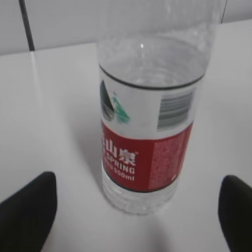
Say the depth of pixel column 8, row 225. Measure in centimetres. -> 7.6 cm
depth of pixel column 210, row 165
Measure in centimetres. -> 24.1 cm
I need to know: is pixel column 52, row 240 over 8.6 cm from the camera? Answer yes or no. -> Yes
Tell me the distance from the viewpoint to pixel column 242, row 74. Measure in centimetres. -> 37.6 cm
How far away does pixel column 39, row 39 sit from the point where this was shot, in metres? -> 0.427 m
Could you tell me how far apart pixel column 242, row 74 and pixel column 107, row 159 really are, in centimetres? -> 29.1 cm
